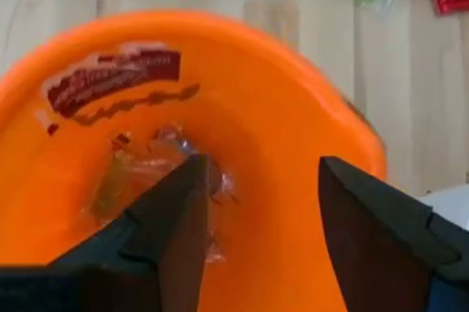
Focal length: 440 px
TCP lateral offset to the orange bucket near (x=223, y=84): 1 cm to the left
